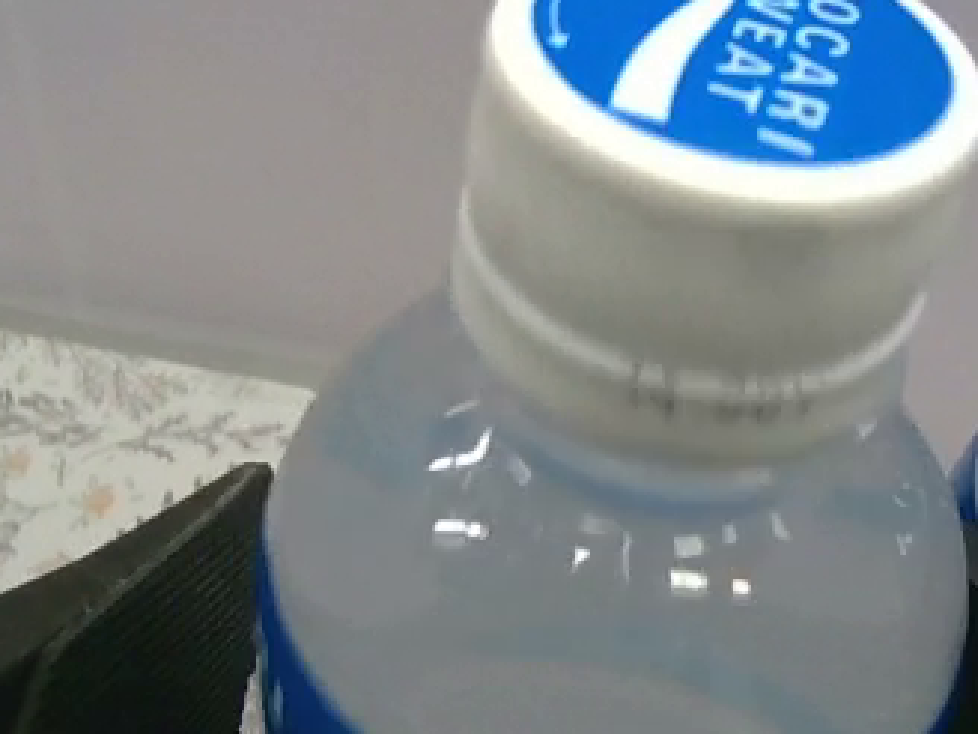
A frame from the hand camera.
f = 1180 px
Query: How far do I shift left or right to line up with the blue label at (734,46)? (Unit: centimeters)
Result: right 1.4 cm
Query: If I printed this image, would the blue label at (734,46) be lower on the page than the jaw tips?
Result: no
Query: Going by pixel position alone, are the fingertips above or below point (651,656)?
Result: above
